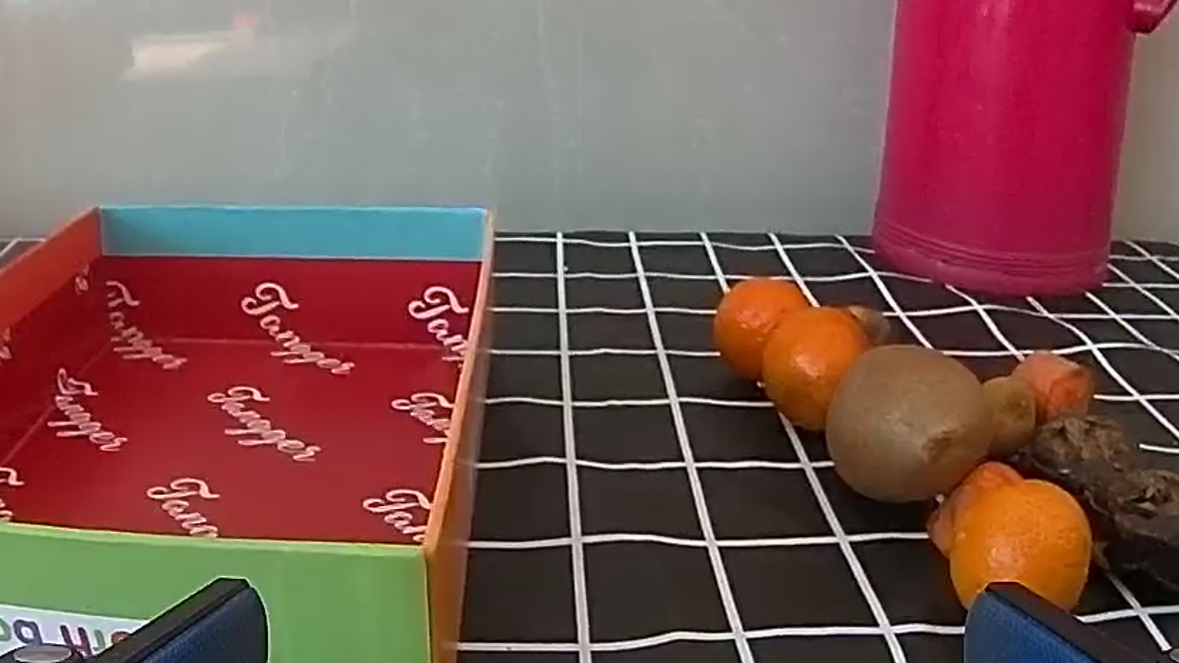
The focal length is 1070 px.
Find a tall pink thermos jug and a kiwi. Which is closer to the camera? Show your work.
Tall pink thermos jug: pixel (1020, 2), depth ≈ 47.7 cm
Kiwi: pixel (908, 427), depth ≈ 29.4 cm
Comparison: 29.4 < 47.7
Closer to the camera: kiwi
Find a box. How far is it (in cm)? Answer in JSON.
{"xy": [173, 401], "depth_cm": 36.5}
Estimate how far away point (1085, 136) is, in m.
0.500
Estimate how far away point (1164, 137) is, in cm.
62.4
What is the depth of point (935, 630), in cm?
26.5
